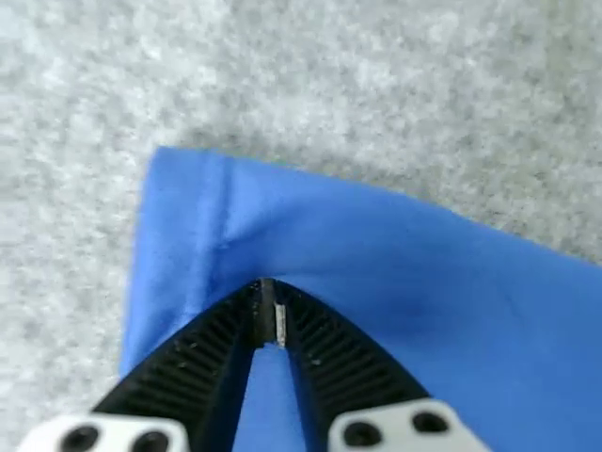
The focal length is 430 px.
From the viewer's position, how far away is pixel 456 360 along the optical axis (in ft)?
0.407

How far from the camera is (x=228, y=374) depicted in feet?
0.304

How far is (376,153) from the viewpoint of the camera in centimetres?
11.3

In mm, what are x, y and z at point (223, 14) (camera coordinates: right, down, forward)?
(-16, -48, 101)

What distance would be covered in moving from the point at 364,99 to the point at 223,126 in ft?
0.119

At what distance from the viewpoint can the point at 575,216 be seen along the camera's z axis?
11.9 centimetres

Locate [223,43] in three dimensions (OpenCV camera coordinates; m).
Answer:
(-0.016, -0.043, 0.104)

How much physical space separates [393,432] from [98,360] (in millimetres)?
90

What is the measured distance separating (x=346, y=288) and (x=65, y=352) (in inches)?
3.26

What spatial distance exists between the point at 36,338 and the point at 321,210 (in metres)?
0.089

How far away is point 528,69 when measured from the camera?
108mm

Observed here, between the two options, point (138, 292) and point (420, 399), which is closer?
point (420, 399)

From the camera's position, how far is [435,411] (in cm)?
7.6

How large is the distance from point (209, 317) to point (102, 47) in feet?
0.228

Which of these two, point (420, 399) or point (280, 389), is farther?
point (280, 389)

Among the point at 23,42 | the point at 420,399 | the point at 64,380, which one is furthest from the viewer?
the point at 64,380

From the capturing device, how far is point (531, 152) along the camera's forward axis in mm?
114

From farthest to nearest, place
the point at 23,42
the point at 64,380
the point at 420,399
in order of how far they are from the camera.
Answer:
the point at 64,380
the point at 23,42
the point at 420,399

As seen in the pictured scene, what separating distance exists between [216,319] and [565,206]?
99mm

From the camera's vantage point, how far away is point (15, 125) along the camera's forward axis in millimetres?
106

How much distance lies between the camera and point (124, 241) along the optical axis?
114mm

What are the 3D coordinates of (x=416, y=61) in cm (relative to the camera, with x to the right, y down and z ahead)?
(3.1, -3.9, 10.7)

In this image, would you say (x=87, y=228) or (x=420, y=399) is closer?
(x=420, y=399)
